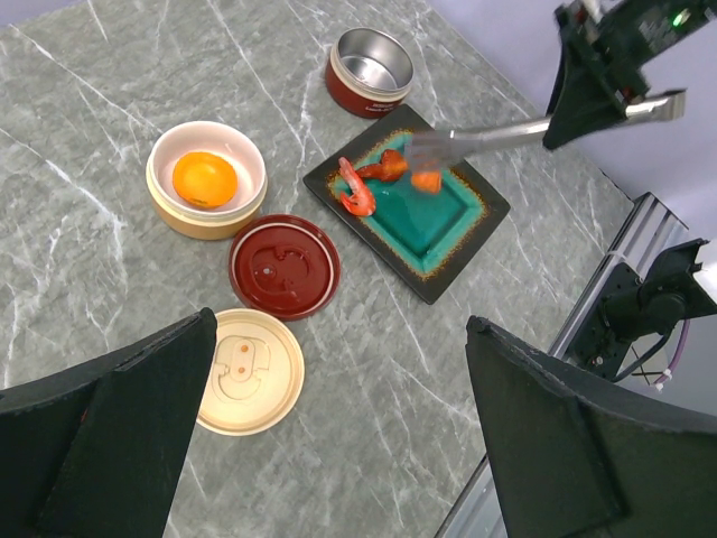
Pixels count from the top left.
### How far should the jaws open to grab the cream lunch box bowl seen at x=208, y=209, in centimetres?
11.1 cm

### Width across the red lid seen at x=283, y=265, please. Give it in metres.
0.118 m

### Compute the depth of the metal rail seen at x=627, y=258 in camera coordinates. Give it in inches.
26.5 in

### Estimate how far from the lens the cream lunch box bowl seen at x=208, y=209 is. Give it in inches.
17.4 in

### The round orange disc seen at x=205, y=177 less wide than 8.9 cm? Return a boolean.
True

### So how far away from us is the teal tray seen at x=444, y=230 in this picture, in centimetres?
55.7 cm

